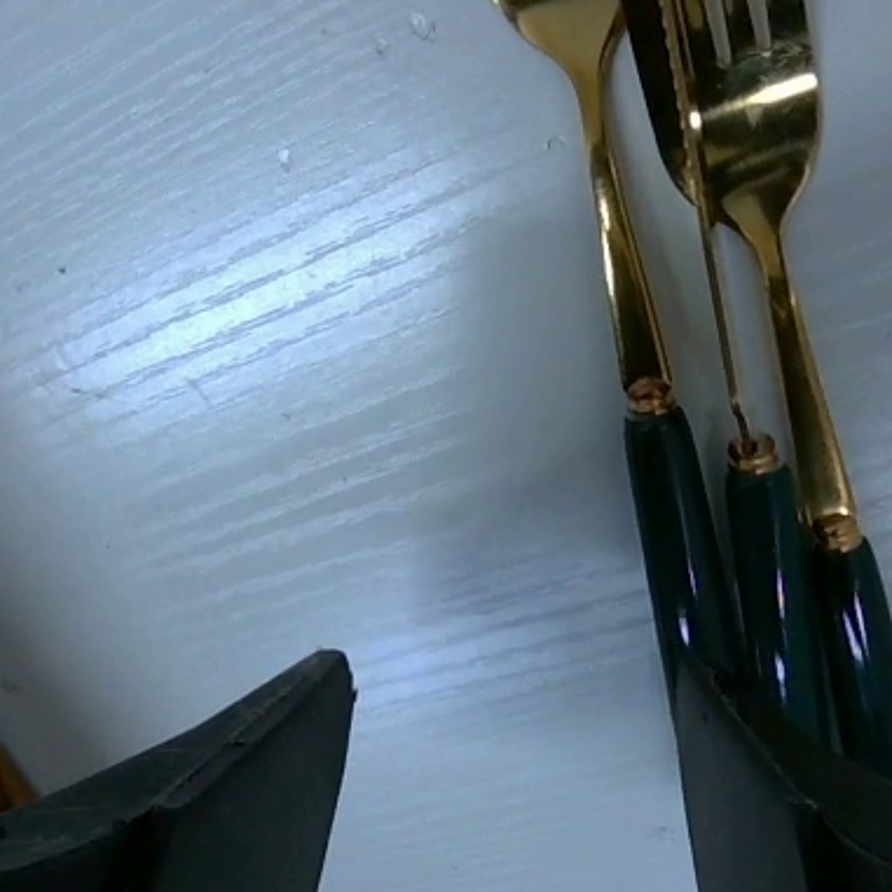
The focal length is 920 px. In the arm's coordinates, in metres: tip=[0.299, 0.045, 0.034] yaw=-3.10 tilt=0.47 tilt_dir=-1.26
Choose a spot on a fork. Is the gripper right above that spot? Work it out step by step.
Fork: at (745, 52)
Going straight down, the gripper lands at: (532, 605)
Gap right in the picture ≈ 0.032 m
Gap up in the picture ≈ 0.090 m
Picture right, in the arm's axes = (cos(yaw), sin(yaw)) = (cos(-3.10), sin(-3.10)) = (-0.999, -0.042)
Picture up, in the arm's axes = (-sin(yaw), cos(yaw)) = (0.042, -0.999)
Move = gap right × picture right + gap up × picture up = 0.032 × (-0.999, -0.042) + 0.090 × (0.042, -0.999) = (-0.028, -0.091) m
New position = tip + move = (0.299, 0.045) + (-0.028, -0.091) = (0.271, -0.046) m
Distance to move = √((-0.028)² + (-0.091)²) = 0.095 m
Lined up (within 0.02 m)? 0.095 ≥ 0.02, so no
